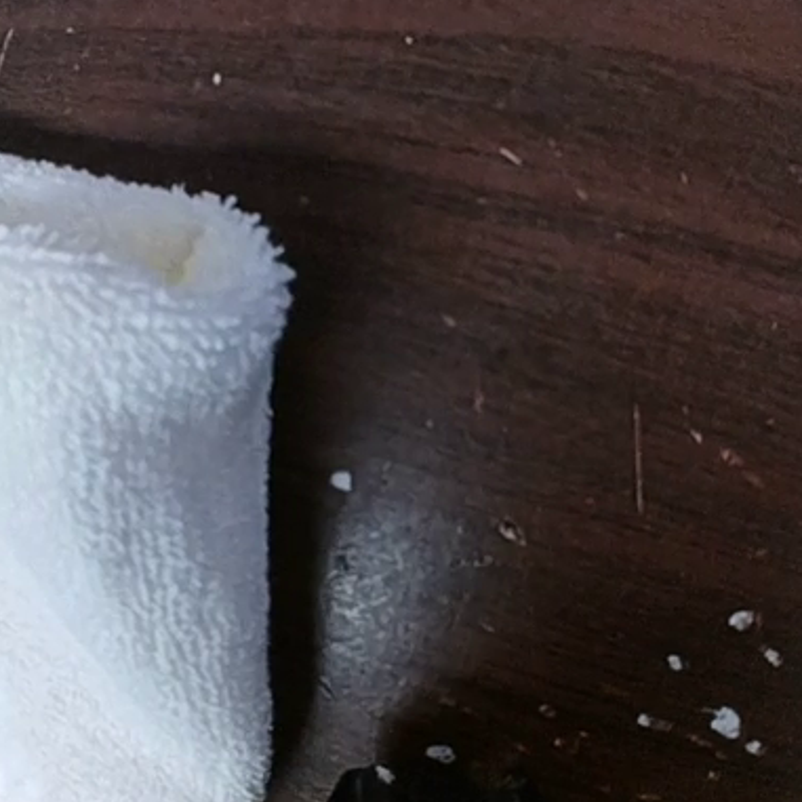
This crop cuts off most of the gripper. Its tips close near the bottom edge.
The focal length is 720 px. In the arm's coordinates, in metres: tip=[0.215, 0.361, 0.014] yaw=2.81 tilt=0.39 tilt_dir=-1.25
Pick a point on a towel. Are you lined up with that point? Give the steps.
Towel: pixel (5, 356)
Going straight down, the gripper lands at: (441, 787)
Offset right in the picture: about -0.042 m
Offset up in the picture: about 0.064 m
Picture right, in the arm's axes = (cos(yaw), sin(yaw)) = (cos(2.81), sin(2.81)) = (-0.946, 0.326)
Picture up, in the arm's axes = (-sin(yaw), cos(yaw)) = (-0.326, -0.946)
Move = offset right * picture right + offset up * picture up = -0.042 * (-0.946, 0.326) + 0.064 * (-0.326, -0.946) = (0.019, -0.074) m
Target = tip + move = (0.215, 0.361) + (0.019, -0.074) = (0.234, 0.287) m
Distance to move = sqrt(0.019^2 + (-0.074)^2) = 0.076 m
Lined up (within 0.02 m)? 0.076 >= 0.02, so no
